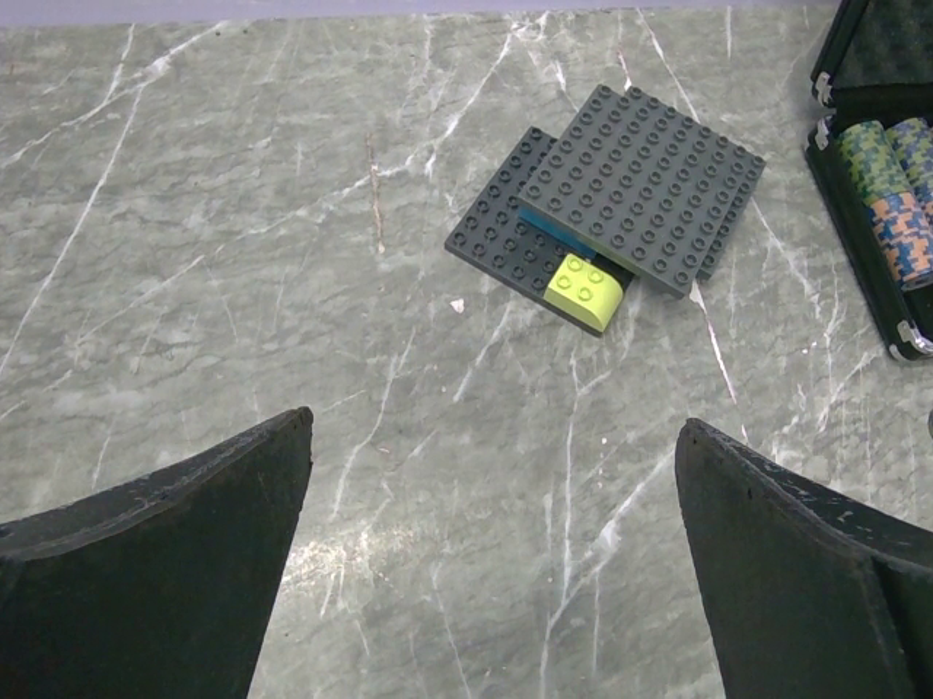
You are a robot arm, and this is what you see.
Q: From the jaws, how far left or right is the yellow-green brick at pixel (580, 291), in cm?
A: right: 4.6 cm
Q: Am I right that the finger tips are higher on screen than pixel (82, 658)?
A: yes
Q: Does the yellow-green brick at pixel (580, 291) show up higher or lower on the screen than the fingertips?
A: higher
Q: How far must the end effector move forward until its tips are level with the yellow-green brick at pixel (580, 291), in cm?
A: 21.8 cm
